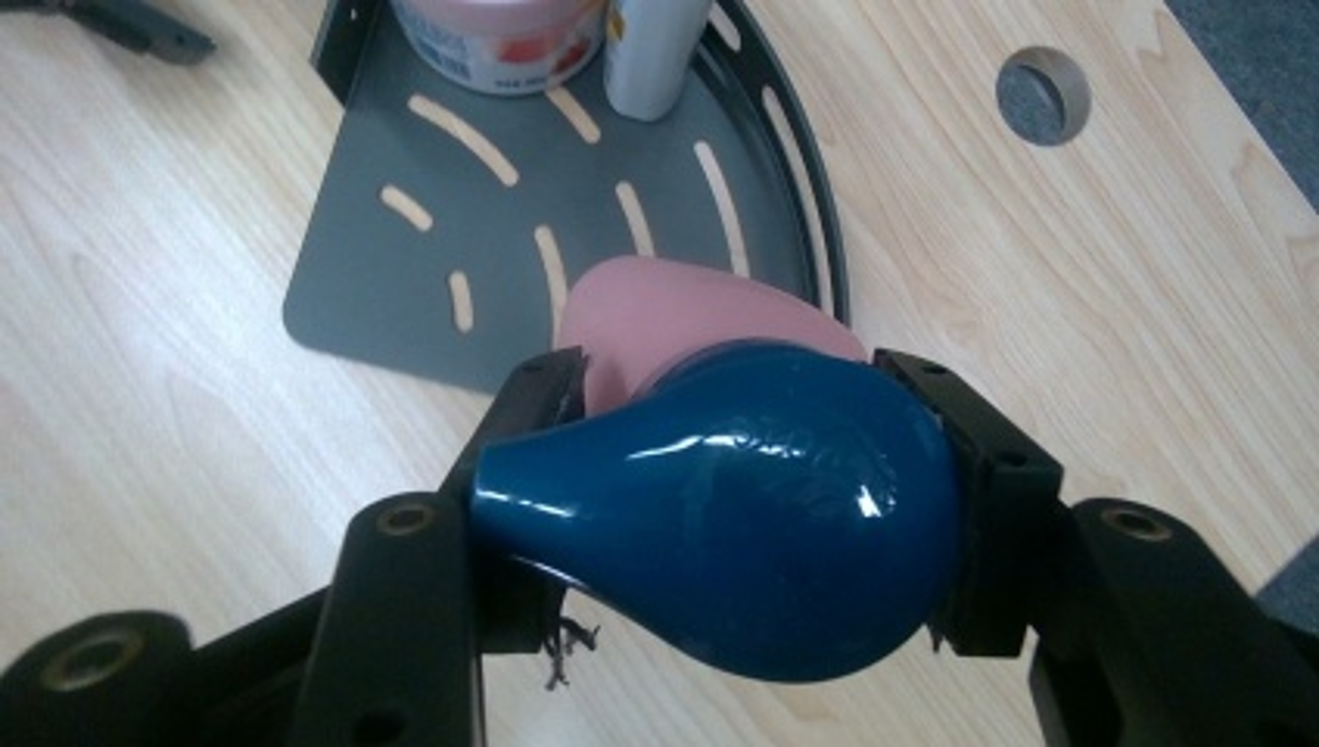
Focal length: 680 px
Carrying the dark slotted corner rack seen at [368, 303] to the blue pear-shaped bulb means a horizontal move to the right in the frame.
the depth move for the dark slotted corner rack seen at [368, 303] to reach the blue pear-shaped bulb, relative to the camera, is closer
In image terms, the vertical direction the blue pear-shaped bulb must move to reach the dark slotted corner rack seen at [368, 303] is up.
